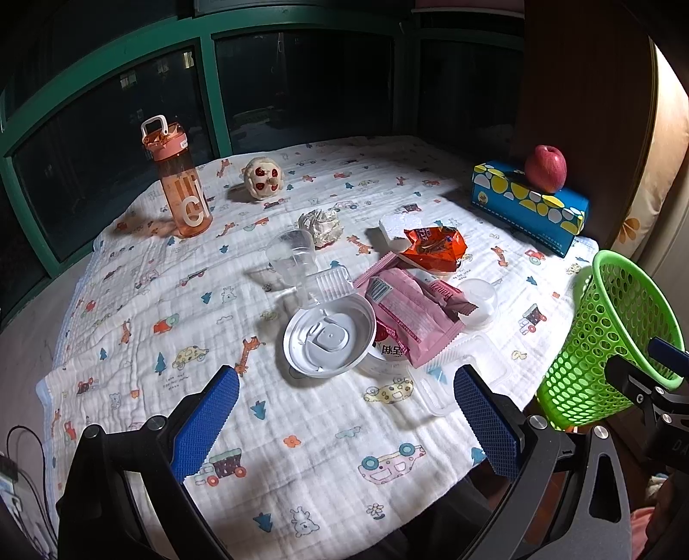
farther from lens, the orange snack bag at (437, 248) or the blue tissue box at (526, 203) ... the blue tissue box
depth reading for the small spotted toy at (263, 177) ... 46.1cm
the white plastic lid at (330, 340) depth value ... 25.7cm
